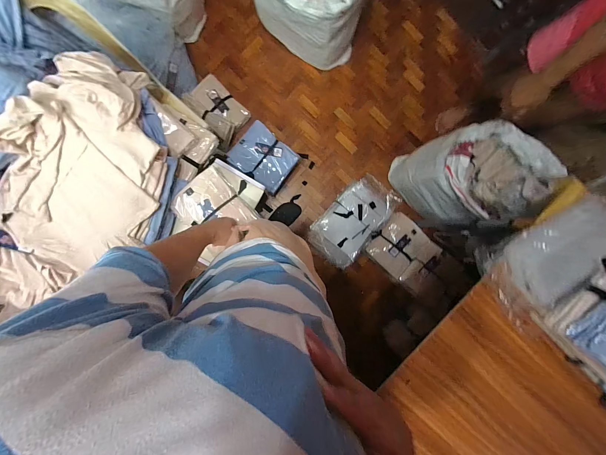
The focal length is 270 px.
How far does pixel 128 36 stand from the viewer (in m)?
1.067

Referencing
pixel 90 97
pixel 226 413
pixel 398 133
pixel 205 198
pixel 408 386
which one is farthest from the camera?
pixel 398 133

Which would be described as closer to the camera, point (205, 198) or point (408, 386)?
point (408, 386)

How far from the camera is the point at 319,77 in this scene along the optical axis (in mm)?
1340

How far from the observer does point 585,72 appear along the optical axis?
2.683 feet

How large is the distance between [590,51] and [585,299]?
54.6 centimetres

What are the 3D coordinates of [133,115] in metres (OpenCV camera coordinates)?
(-0.460, -0.304, 0.725)

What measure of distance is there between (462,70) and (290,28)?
88.7cm

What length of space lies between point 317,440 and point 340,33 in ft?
4.419

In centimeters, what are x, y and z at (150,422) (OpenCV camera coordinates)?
(-7.4, 9.4, 12.9)

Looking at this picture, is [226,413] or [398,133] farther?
[398,133]

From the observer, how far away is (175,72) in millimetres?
1187

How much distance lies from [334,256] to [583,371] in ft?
2.826

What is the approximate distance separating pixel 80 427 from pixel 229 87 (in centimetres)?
144.9

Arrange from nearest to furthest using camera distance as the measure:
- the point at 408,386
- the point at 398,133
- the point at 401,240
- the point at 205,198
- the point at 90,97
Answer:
the point at 408,386 < the point at 90,97 < the point at 205,198 < the point at 401,240 < the point at 398,133

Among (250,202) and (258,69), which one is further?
(258,69)

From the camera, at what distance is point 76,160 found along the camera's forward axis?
2.373 feet

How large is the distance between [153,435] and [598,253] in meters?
0.803

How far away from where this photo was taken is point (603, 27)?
1.882ft

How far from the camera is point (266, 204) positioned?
1.374m

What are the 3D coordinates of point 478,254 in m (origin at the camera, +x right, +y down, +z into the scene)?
(0.397, 0.062, 0.606)

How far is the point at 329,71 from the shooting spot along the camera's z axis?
4.450ft

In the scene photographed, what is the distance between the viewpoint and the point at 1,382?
0.117 meters
